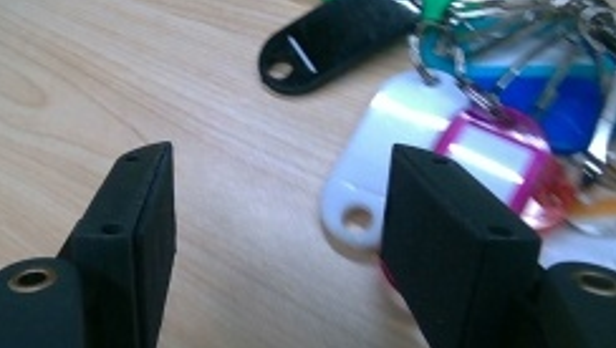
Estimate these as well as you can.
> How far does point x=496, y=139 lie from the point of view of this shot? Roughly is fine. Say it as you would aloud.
twelve centimetres
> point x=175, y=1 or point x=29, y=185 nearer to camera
point x=29, y=185
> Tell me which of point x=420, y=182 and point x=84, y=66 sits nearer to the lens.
point x=420, y=182
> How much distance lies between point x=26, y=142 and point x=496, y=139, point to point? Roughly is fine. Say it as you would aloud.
twelve centimetres
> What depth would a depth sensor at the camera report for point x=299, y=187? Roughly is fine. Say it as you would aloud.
thirteen centimetres
